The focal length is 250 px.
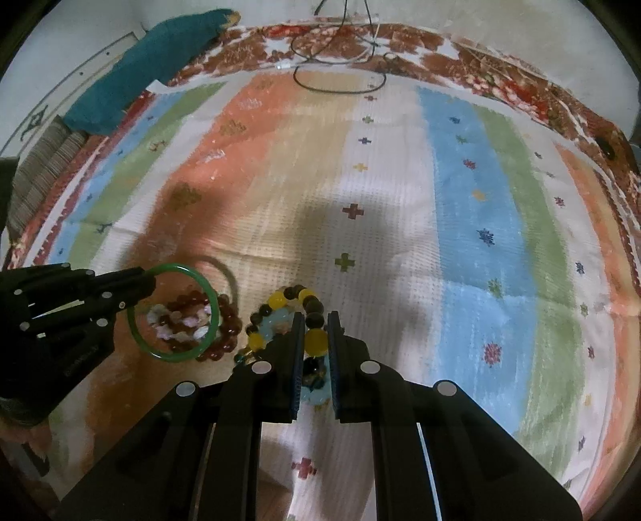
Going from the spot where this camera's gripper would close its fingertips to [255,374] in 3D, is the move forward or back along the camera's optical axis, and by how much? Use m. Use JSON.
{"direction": "back", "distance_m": 0.057}

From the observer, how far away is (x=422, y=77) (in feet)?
1.224

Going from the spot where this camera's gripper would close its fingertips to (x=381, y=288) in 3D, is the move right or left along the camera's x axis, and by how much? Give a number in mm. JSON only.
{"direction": "right", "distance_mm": 48}

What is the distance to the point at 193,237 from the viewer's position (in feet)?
0.737

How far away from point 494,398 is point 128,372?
12.60 inches

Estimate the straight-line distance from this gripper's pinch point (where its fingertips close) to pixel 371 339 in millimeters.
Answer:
63

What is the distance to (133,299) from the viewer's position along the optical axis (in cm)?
12.5

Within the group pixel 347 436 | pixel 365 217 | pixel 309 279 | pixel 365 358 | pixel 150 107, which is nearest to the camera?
pixel 365 358

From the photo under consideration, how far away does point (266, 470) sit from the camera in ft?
0.443

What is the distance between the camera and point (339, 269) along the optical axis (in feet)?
0.662

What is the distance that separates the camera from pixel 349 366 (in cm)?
8.0

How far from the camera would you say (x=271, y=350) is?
9.0cm

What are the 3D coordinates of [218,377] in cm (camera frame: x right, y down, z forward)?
(-8.0, 9.1, 16.8)

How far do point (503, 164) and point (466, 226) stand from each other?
161 mm

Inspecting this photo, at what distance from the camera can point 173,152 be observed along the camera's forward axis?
291 mm

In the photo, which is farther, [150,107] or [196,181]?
[150,107]

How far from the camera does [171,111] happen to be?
14.43 inches

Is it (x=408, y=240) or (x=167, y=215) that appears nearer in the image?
(x=408, y=240)

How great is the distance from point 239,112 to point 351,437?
0.425 meters

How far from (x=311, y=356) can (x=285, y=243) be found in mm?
125

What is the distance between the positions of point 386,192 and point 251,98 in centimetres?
29.2

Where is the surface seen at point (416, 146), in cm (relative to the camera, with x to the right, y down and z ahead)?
(12.2, -14.5, 26.8)

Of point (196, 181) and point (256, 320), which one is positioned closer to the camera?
point (256, 320)

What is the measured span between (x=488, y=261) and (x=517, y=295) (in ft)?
0.147

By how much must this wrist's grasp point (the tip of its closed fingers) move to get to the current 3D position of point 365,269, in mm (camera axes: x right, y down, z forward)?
(37, -31, 70)

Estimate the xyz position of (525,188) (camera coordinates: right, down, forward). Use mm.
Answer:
(283, -101, 239)

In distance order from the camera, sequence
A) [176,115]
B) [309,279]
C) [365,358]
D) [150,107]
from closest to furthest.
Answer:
[365,358] → [309,279] → [176,115] → [150,107]
